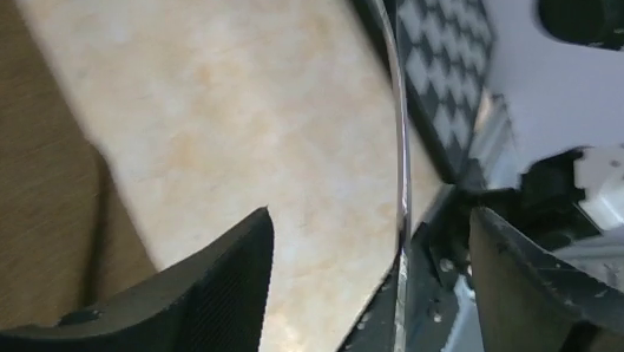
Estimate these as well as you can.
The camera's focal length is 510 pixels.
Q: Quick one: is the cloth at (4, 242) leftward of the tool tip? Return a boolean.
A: True
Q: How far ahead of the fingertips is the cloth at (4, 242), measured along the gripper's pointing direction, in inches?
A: About 0.2 inches.
